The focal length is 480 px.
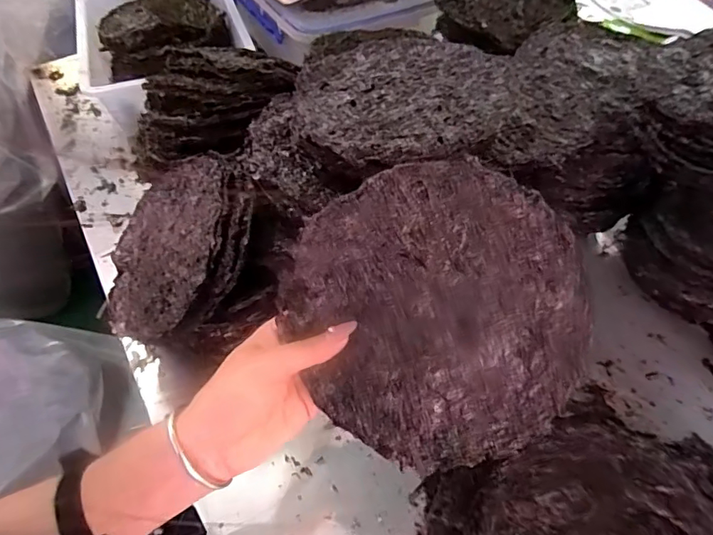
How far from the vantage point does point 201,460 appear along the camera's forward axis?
297 millimetres

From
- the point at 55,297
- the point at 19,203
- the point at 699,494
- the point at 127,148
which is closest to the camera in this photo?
the point at 699,494

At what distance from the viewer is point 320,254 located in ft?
1.092

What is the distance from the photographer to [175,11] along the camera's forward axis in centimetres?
78.4

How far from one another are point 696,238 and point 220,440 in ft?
1.537

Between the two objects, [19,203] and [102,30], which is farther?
[19,203]

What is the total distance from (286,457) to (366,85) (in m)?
0.369

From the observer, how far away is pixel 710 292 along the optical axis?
47.1 centimetres

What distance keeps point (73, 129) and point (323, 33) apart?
474 millimetres

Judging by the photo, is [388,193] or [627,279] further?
[627,279]

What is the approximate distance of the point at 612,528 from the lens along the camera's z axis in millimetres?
356

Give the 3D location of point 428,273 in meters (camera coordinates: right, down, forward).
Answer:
(0.047, 0.004, 0.320)

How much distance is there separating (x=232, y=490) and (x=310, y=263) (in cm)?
27.0

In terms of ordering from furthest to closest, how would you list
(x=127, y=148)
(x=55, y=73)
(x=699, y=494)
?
(x=55, y=73) > (x=127, y=148) > (x=699, y=494)

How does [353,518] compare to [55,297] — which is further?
[55,297]

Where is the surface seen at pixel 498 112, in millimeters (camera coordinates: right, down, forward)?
(116, -126, 393)

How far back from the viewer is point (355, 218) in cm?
33.0

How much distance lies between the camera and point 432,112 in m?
0.406

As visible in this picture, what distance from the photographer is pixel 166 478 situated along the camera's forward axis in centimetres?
30.1

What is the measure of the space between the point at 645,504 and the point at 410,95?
376 millimetres

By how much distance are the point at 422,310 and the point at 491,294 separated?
46 millimetres

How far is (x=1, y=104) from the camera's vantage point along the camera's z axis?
100.7 centimetres

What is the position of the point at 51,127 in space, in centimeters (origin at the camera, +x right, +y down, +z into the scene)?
(-54.4, -25.0, 86.1)
